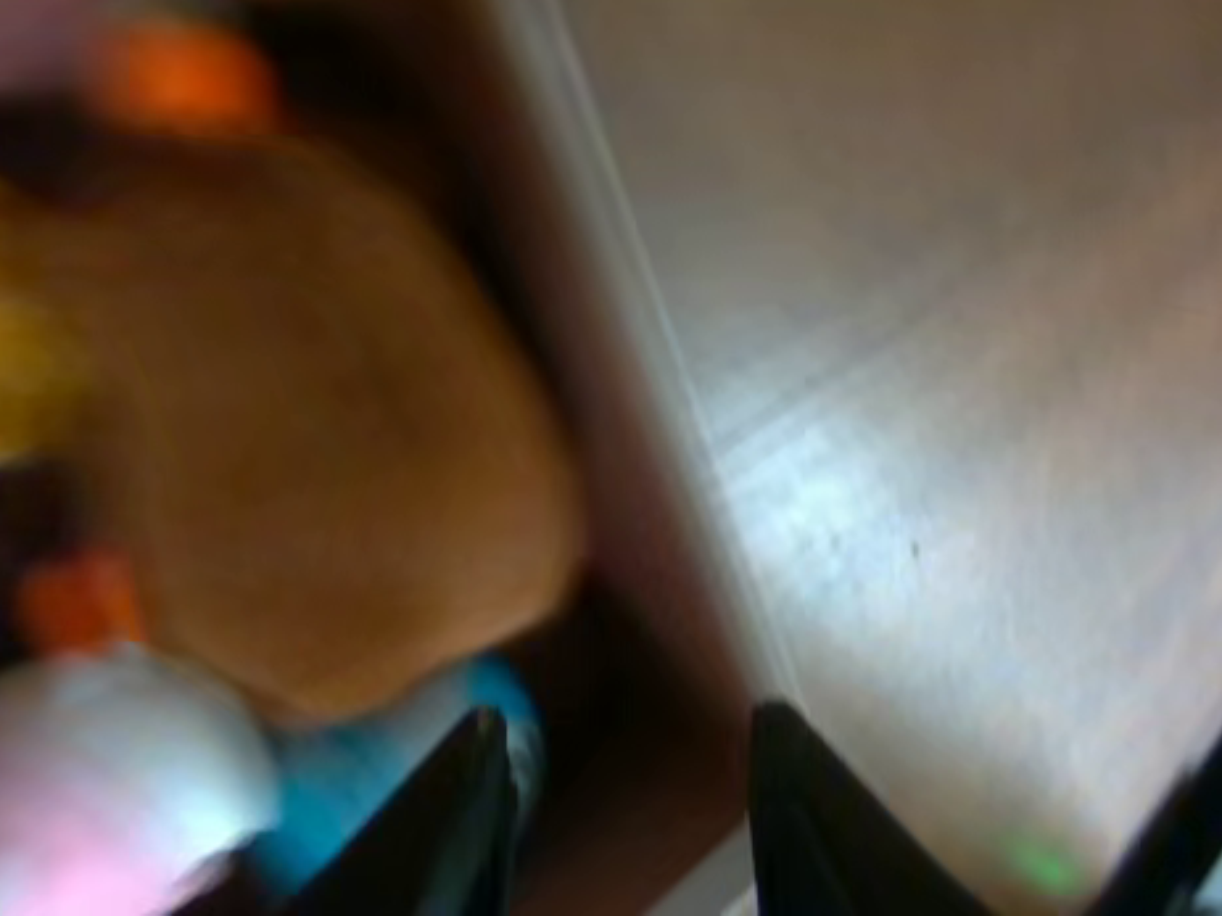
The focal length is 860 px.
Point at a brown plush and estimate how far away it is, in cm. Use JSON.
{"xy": [328, 465], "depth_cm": 14.4}
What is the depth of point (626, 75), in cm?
24.5
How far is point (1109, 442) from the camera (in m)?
0.390
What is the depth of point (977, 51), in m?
0.322
